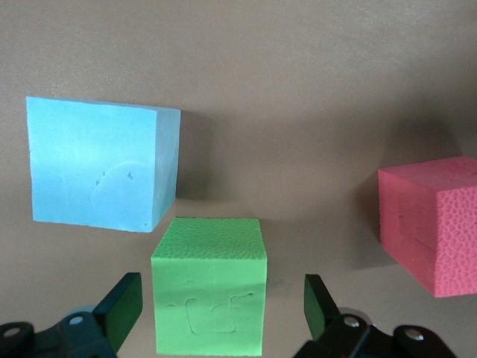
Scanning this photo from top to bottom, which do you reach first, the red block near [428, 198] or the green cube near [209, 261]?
The red block.
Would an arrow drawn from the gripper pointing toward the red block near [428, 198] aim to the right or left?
Right.
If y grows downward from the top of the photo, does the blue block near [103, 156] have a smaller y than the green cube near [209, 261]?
Yes.
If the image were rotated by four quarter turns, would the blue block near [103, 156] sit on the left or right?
Left.
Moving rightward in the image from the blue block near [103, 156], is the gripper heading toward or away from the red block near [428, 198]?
Toward.
